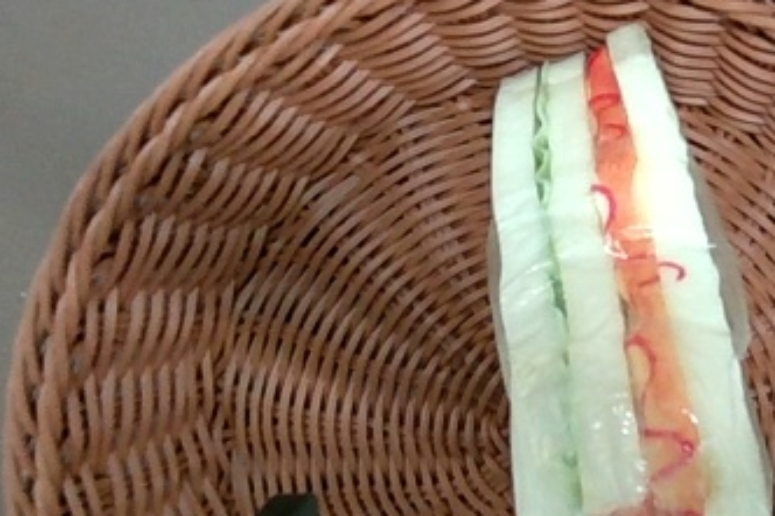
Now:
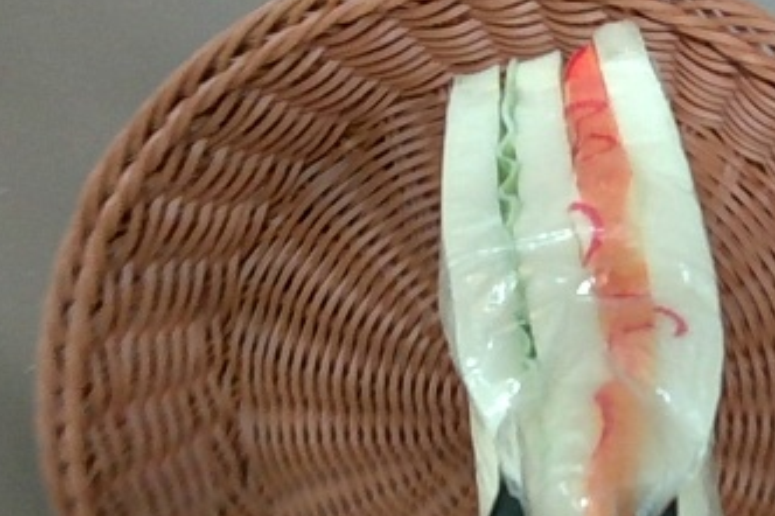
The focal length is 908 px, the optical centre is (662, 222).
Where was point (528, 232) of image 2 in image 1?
[638, 186]
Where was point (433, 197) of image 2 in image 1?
[452, 213]
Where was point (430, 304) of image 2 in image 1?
[450, 331]
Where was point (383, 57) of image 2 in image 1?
[403, 57]
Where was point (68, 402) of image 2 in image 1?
[40, 452]
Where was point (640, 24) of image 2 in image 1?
[684, 14]
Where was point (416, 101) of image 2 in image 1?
[433, 110]
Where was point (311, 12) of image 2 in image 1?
[329, 5]
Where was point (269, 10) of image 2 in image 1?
[282, 3]
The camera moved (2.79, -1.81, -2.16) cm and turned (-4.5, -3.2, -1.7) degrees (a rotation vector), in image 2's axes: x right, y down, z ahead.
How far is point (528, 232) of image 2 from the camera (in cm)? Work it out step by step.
Match in image 1: (638, 186)
Lens distortion: small
Corrected for the turn = (638, 186) rotated by (4.5, 3.2, 1.7) degrees = (691, 114)
Shift in x = 691 - 528 = 163 px
Pixels from centre = 691 - 662 = 29 px
Depth = (focal length * move right - pixels from centre * move ahead) / shift = (908 * 2.79 - 29 * (-2.16)) / 163 = (2533.32 - (-62.64)) / 163 = 2595.96 / 163 = 15.9 cm
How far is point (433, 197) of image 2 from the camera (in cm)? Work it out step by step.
Match in image 1: (452, 213)
Lens distortion: small
Corrected for the turn = (452, 213) rotated by (4.5, 3.2, 1.7) degrees = (505, 137)
Shift in x = 505 - 433 = 72 px
Pixels from centre = 505 - 662 = -157 px
Depth = (focal length * move right - pixels from centre * move ahead) / shift = (908 * 2.79 - (-157) * (-2.16)) / 72 = (2533.32 - 339.12) / 72 = 2194.2 / 72 = 30.5 cm
